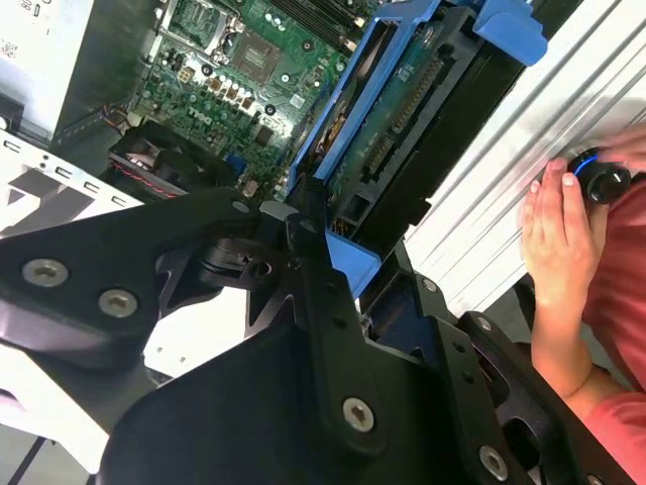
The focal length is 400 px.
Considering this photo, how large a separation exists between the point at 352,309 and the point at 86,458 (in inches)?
2.09

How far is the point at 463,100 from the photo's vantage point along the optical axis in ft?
0.37

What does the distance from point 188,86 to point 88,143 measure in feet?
0.39

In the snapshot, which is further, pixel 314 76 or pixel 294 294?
pixel 314 76

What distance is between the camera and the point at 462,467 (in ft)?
0.21

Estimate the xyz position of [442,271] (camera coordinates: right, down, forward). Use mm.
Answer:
(170, 43, 562)

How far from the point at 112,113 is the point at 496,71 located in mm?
369

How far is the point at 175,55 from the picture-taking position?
0.40 metres

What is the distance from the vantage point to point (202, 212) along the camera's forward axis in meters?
0.10

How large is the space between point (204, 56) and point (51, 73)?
0.16 metres

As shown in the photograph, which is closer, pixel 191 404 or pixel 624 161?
pixel 191 404

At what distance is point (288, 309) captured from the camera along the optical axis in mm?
91

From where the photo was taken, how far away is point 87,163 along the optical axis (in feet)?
1.09

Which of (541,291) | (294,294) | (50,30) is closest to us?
(294,294)

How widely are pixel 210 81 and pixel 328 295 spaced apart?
1.275ft

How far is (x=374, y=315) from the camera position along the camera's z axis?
0.13 m

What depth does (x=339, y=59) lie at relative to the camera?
1.320 ft

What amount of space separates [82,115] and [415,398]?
1.178 ft

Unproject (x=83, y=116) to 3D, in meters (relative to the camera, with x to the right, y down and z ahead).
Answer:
(-0.200, -0.104, 0.334)

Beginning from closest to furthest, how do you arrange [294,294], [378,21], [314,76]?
[294,294], [378,21], [314,76]

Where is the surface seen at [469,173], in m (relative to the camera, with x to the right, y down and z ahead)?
(0.181, -0.082, 0.486)

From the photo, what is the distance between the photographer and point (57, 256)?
0.07 meters

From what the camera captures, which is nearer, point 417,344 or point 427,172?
point 417,344
